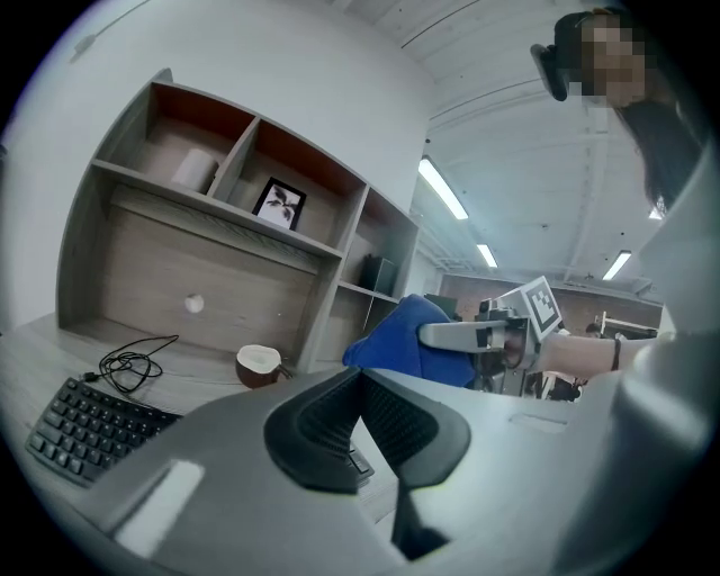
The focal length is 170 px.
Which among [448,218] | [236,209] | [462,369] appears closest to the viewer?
[462,369]

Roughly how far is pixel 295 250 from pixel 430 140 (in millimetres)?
2265

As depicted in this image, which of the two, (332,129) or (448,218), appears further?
(448,218)

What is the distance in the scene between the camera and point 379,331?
0.641 ft

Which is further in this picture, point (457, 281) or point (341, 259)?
point (457, 281)

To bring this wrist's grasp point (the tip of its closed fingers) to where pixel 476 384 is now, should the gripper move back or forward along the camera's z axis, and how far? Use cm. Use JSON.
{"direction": "forward", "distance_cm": 6.6}

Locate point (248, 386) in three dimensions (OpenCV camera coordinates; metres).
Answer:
(-0.234, 0.214, 0.288)

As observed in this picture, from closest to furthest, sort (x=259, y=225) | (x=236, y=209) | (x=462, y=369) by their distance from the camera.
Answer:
(x=462, y=369) → (x=236, y=209) → (x=259, y=225)

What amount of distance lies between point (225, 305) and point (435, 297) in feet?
9.815

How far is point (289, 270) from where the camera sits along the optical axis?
462mm

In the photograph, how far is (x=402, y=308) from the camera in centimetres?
20.7

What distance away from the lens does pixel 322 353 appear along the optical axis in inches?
22.22

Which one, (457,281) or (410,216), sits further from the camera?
(457,281)

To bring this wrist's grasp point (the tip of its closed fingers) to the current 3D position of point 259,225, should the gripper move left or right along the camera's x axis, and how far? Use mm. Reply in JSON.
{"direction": "left", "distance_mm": 212}

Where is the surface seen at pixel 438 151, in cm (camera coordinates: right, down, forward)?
(100.3, -170.1, 170.1)

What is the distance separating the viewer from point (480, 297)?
4.534 meters

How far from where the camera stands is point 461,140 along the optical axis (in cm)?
139.7

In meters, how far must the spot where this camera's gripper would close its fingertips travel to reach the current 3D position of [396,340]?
0.081

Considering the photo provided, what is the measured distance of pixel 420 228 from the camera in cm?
57.5

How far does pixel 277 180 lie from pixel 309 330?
1.389ft

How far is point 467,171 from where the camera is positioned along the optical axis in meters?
1.795

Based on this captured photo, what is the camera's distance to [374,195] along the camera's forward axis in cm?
46.1

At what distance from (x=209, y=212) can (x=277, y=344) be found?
1.292 ft

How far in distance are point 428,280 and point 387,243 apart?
16.823 ft

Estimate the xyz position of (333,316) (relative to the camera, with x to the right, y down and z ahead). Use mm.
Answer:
(-88, 109, 573)

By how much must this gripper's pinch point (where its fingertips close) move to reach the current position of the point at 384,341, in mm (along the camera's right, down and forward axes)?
(21, 12, 78)

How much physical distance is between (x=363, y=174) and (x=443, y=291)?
5835 mm
